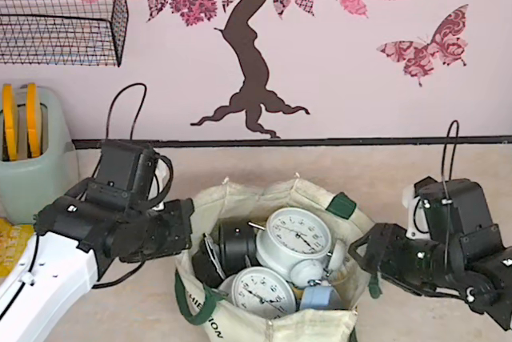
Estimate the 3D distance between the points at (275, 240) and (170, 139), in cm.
49.8
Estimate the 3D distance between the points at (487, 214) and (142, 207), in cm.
39.2
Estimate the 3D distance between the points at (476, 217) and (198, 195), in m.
0.387
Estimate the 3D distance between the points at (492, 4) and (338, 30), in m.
0.283
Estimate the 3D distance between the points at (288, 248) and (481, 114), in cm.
65.2
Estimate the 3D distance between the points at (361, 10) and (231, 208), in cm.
45.7
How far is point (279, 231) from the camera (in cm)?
88.0
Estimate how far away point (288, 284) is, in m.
0.847
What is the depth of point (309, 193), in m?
0.889
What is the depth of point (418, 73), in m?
1.179
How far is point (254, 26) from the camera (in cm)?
109.2
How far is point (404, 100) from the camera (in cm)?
122.4
